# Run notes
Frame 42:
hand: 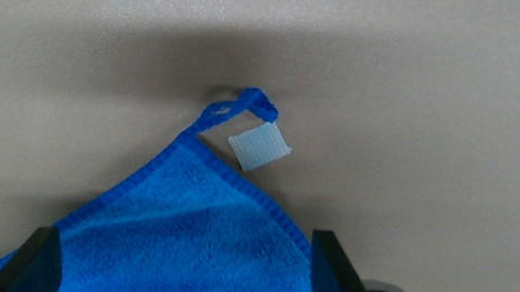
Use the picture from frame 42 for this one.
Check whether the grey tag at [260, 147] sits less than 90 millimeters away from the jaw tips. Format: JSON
{"result": true}

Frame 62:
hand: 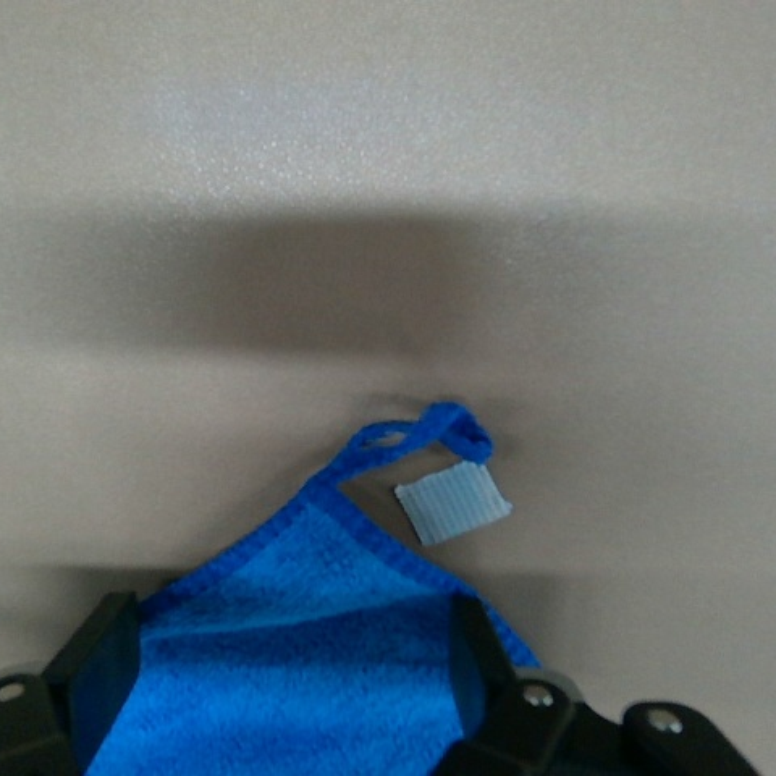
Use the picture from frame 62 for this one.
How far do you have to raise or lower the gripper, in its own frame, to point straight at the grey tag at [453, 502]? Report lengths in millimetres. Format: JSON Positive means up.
{"up_mm": 35}

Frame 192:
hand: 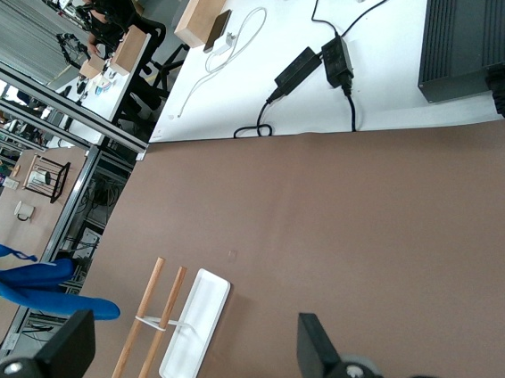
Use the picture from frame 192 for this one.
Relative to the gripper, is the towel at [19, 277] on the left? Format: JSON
{"result": true}

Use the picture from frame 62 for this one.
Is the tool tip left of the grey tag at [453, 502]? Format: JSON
{"result": true}

